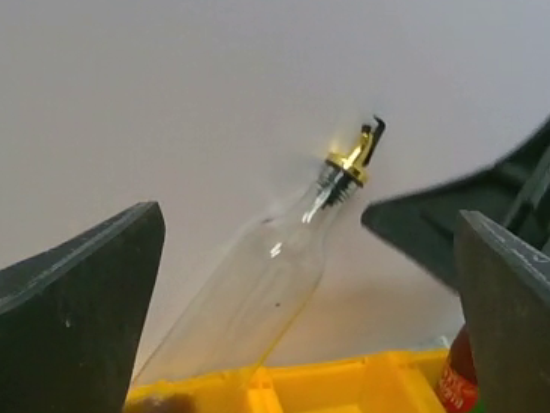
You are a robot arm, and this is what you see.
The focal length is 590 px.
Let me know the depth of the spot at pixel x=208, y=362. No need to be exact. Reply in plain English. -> The camera is separated from the spot at pixel x=208, y=362 by 0.50 m.
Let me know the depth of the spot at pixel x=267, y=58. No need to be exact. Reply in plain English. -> The camera is separated from the spot at pixel x=267, y=58 by 0.37 m.
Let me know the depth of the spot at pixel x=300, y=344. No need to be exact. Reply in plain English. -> The camera is separated from the spot at pixel x=300, y=344 by 0.54 m.
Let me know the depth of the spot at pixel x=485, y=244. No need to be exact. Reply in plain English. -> The camera is separated from the spot at pixel x=485, y=244 by 0.12 m.
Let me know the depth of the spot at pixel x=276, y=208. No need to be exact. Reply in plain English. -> The camera is separated from the spot at pixel x=276, y=208 by 0.44 m.
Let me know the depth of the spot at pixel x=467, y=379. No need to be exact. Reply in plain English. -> The camera is separated from the spot at pixel x=467, y=379 by 0.46 m.
